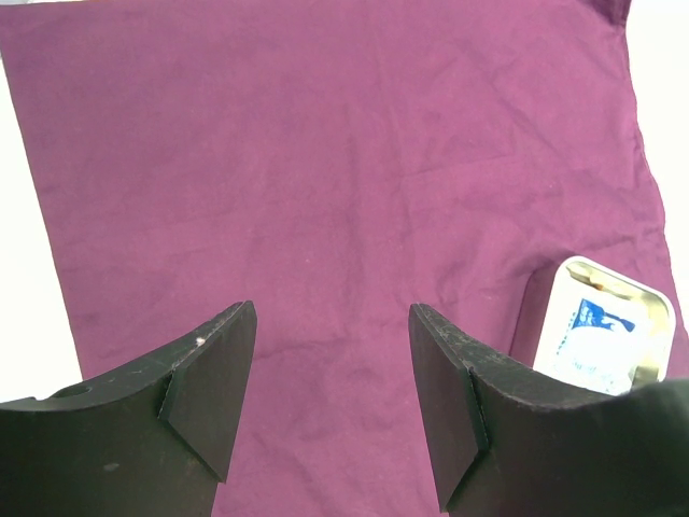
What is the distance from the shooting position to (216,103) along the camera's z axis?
1.138ft

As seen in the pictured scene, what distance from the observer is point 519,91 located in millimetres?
437

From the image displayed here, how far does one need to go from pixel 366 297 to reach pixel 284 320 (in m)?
0.075

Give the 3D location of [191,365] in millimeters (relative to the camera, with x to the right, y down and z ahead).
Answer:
(-33, 22, 90)

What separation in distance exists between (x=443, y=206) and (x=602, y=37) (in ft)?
0.959

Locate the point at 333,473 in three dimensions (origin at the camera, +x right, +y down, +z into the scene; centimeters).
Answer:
(-1.2, 17.7, 35.6)

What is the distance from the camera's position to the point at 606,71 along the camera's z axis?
474 millimetres

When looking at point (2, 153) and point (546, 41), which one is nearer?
point (2, 153)

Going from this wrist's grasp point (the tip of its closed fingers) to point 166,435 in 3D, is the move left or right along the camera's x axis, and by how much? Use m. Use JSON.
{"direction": "left", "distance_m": 0.028}

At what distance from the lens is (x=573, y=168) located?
45.1 centimetres

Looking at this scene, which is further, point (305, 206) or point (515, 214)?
point (515, 214)

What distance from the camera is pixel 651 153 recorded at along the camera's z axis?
1.607ft

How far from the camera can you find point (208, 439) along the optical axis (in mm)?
100

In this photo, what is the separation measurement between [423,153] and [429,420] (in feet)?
1.068

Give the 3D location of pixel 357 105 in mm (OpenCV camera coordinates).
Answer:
(10, -145, 383)

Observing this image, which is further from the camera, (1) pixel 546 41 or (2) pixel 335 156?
(1) pixel 546 41

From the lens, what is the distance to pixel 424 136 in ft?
1.316

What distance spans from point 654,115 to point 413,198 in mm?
339

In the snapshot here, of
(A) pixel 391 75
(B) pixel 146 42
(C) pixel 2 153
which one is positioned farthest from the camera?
(A) pixel 391 75

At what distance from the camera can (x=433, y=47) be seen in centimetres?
41.0

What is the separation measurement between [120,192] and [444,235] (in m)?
0.279

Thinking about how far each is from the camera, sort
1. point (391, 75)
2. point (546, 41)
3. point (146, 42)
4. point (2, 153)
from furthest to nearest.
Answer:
point (546, 41) → point (391, 75) → point (146, 42) → point (2, 153)

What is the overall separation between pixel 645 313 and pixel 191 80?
19.20 inches

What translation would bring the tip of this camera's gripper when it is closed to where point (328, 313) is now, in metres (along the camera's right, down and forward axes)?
(-0.010, 0.026, 0.214)

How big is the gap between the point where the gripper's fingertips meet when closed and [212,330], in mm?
47

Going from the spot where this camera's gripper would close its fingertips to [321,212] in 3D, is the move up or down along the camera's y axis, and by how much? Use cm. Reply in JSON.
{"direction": "up", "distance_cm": 6.1}

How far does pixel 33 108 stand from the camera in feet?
1.009
